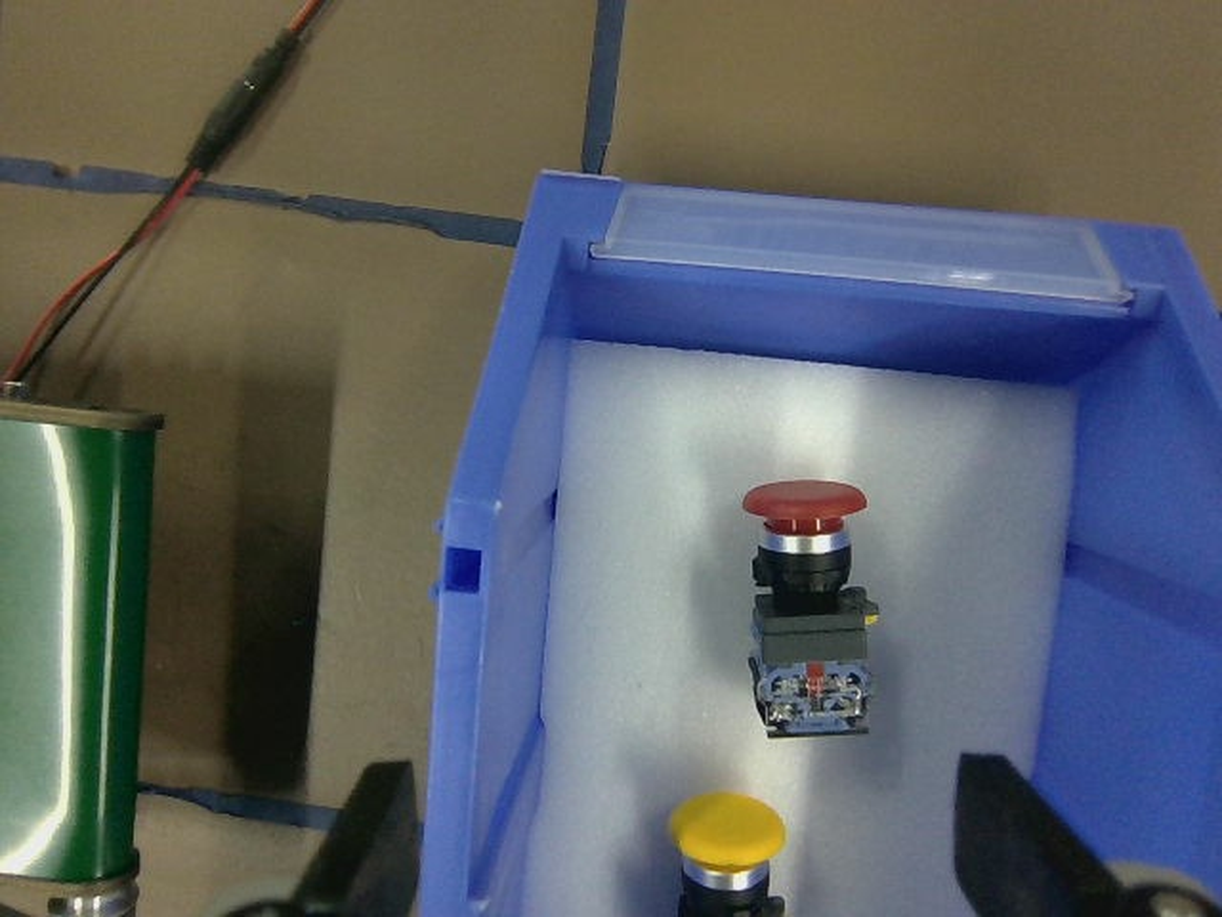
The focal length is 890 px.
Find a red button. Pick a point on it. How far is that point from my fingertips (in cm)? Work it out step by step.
Where the fingertips would meet: pixel (680, 778), depth: about 16.0 cm
Red button: pixel (802, 505), depth: about 27.3 cm
Ahead = object depth - fingertip depth = 27.3 - 16.0 = 11.3 cm
Right of the fingertips: about 4.6 cm
Down from the fingertips: about -4.3 cm
Total distance = sqrt(ahead^2 + right^2 + down^2) = sqrt(11.3^2 + 4.6^2 + (-4.3)^2) = 12.9 cm
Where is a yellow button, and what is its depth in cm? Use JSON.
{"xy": [726, 831], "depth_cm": 29.2}
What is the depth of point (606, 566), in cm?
31.1
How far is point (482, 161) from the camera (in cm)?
33.1
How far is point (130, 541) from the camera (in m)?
0.285
